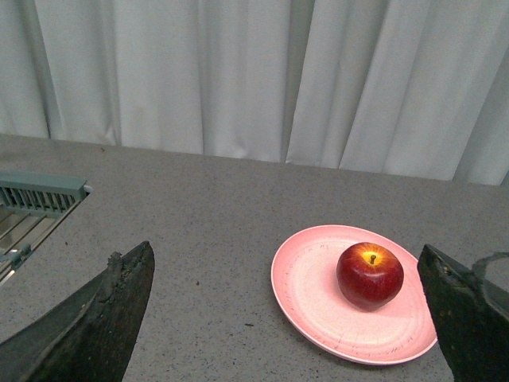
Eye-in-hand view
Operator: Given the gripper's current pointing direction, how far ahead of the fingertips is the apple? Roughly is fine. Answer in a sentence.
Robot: The apple is 20 centimetres ahead.
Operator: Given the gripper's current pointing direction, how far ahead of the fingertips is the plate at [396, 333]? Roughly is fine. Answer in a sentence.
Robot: The plate is 17 centimetres ahead.
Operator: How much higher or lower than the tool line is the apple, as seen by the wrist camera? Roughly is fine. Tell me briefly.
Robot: Approximately 21 centimetres down.
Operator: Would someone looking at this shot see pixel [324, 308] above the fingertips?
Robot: No.
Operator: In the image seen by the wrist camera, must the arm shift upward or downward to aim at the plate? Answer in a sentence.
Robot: The gripper should go down.
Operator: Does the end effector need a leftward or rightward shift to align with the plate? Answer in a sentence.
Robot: It's right for the plate.
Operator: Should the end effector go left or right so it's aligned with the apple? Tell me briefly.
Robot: Looks like right.
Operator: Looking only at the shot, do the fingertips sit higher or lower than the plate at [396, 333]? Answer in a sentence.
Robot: In the shot, the fingertips appear higher than the plate at [396, 333].
